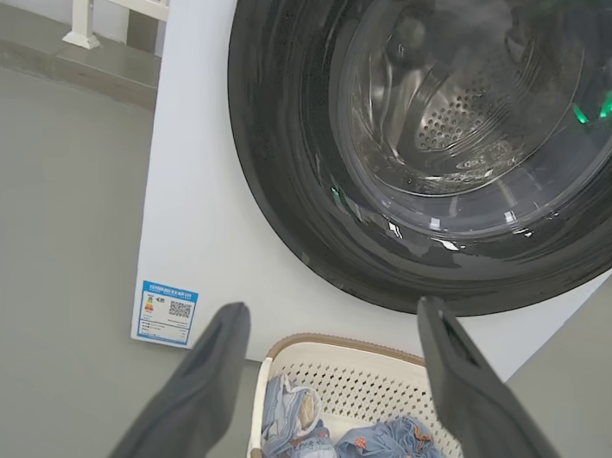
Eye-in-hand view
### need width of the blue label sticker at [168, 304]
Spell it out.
Seven centimetres

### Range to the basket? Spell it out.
Sixty centimetres

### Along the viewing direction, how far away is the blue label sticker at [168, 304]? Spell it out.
Fifty-four centimetres

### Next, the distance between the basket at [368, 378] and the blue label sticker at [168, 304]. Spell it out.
Twenty-eight centimetres

